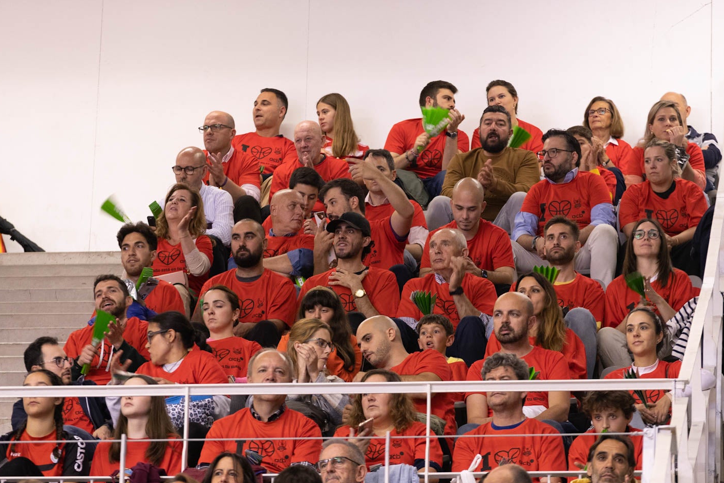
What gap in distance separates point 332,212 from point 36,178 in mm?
5446

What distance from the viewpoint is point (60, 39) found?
18665 millimetres

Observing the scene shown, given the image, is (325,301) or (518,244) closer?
(325,301)

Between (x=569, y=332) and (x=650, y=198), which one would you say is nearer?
(x=569, y=332)

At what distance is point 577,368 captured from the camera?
1088cm

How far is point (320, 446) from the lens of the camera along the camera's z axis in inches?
379

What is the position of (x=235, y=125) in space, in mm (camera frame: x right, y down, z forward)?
(-913, -841, 18206)

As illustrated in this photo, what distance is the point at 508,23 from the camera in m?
17.8

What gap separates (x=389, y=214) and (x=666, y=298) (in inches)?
93.4

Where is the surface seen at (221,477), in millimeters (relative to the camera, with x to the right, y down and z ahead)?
(-472, 791, 8452)

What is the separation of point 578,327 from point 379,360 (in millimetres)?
995

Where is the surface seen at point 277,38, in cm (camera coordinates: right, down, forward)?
(-62, -148, 1837)

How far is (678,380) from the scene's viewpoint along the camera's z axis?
8050mm

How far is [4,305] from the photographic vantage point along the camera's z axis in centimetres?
1502

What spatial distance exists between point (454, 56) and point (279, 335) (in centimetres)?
614

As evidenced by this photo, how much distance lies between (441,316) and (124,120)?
24.1 feet

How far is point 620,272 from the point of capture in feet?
42.5

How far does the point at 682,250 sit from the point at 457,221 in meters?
1.18

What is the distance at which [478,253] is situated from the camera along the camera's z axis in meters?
12.9

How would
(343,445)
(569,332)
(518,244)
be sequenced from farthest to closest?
(518,244) > (569,332) > (343,445)

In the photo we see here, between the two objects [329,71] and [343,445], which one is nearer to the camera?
[343,445]

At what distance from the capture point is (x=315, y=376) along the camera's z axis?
34.4ft

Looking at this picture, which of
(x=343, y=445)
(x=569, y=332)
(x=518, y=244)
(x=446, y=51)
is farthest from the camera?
(x=446, y=51)
